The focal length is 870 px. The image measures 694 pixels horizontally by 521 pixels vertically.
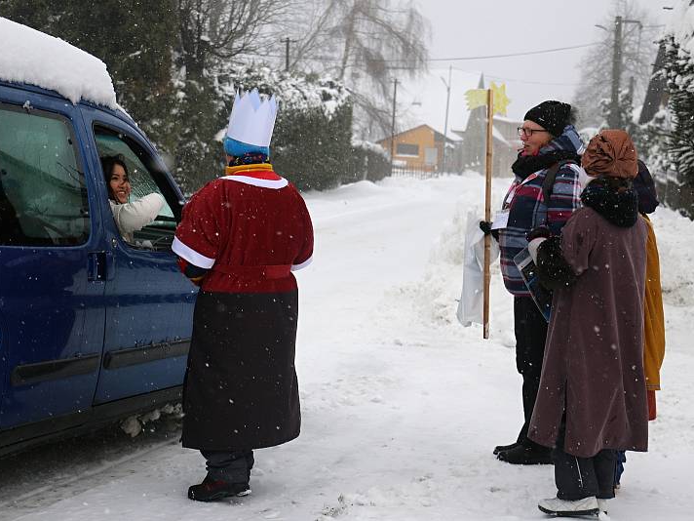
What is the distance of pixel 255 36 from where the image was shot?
1000 inches

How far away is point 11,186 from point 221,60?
20599 mm

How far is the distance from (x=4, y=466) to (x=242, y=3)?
2250 cm

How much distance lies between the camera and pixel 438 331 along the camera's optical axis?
8.85 m

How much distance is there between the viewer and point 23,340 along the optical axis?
362cm

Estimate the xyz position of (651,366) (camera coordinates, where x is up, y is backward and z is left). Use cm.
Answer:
(-49, -408, -142)

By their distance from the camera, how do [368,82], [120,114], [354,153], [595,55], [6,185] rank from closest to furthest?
1. [6,185]
2. [120,114]
3. [354,153]
4. [368,82]
5. [595,55]

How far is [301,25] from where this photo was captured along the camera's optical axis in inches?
1503

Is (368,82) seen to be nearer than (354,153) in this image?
No

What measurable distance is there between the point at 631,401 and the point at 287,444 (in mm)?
2104

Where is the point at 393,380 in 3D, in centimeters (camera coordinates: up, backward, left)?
(-95, -689, -37)

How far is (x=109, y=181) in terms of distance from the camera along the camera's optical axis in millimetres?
4662

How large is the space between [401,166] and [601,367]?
59169 mm

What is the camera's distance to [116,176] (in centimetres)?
467

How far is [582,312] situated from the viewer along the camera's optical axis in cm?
392

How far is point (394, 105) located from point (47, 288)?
1802 inches

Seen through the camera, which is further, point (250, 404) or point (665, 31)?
point (665, 31)

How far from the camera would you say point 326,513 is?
13.0ft

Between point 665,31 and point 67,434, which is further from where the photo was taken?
point 665,31

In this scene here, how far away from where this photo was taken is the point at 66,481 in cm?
432

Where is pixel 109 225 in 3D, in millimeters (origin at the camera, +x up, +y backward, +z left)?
(168, -4222, 1153)

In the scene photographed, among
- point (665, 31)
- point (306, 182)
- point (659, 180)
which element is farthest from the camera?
point (306, 182)

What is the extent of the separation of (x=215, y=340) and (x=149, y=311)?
63cm
